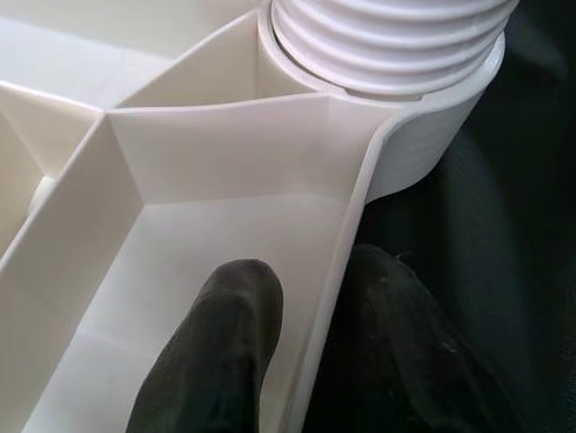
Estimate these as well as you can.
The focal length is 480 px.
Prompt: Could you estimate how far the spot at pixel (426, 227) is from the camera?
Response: About 0.124 m

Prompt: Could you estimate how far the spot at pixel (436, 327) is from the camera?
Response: About 0.066 m

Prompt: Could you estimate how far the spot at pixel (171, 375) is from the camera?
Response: About 0.060 m

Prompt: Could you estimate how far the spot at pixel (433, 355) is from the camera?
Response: About 0.061 m

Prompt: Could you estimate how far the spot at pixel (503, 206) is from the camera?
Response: About 0.129 m

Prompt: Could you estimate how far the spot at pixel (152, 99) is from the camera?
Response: About 0.118 m

